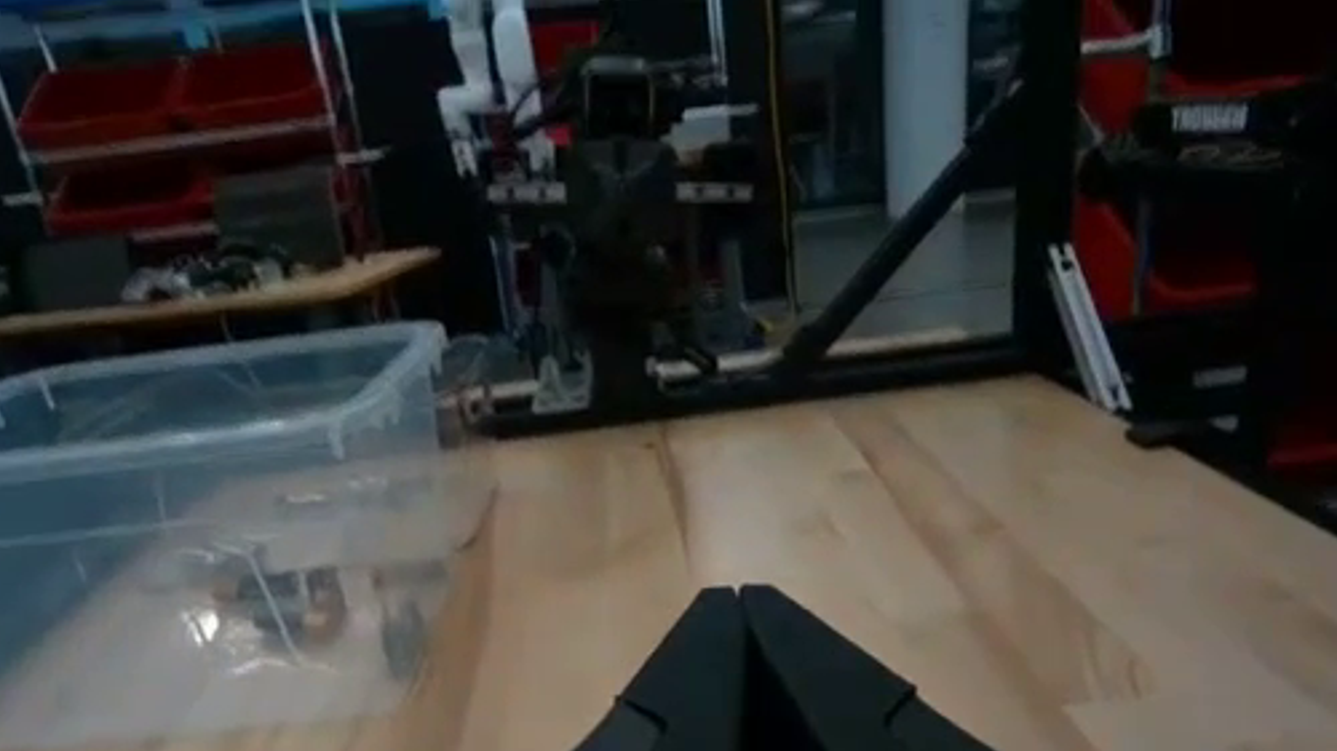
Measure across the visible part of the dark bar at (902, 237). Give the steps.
Physical span ≈ 28.5 cm
Opposite edges: (783, 375), (1020, 103)
Span in pixels = sqrt((1020 - 783)^2 + (375 - 103)^2) = 361 px
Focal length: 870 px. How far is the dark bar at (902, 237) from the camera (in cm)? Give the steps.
Depth = focal length * physical span / span in pixels = 870 * 28.5 / 361 = 68.7 cm
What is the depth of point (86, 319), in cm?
237.9
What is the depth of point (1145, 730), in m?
0.338
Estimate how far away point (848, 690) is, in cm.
7.5
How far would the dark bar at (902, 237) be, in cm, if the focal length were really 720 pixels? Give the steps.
Depth = focal length * physical span / span in pixels = 720 * 28.5 / 361 = 56.8 cm
